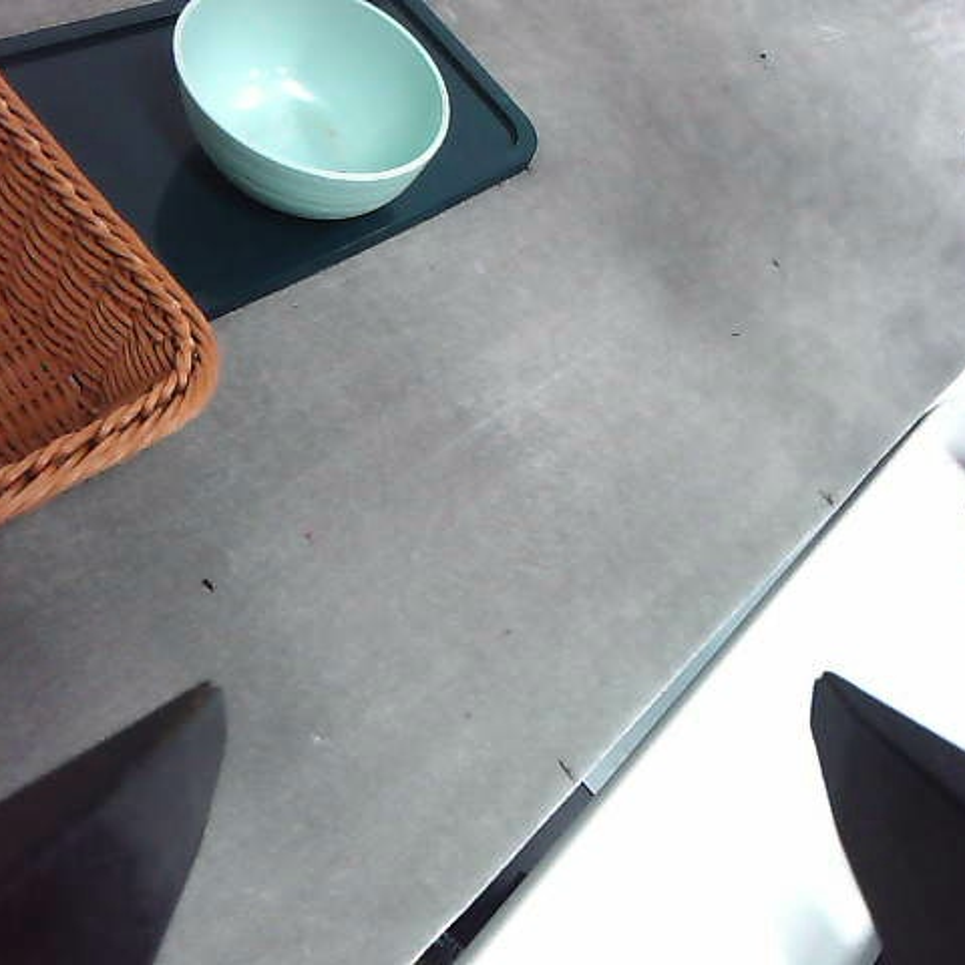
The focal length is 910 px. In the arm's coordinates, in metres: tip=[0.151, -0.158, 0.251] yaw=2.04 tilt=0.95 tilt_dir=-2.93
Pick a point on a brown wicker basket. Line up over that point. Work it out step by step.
Brown wicker basket: at (71, 352)
Where the gripper would land: (305, 913)
Offset right in the image ≈ -0.114 m
Offset up in the image ≈ 0.189 m
Image right, in the arm's axes = (cos(yaw), sin(yaw)) = (cos(2.04), sin(2.04)) = (-0.452, 0.892)
Image up, in the arm's axes = (-sin(yaw), cos(yaw)) = (-0.892, -0.452)
Move = offset right × image right + offset up × image up = -0.114 × (-0.452, 0.892) + 0.189 × (-0.892, -0.452) = (-0.117, -0.187) m
Target = tip + move = (0.151, -0.158) + (-0.117, -0.187) = (0.034, -0.345) m
Distance to move = √((-0.117)² + (-0.187)²) = 0.221 m
Lined up to begin with (within 0.02 m)? 0.221 ≥ 0.02, so no
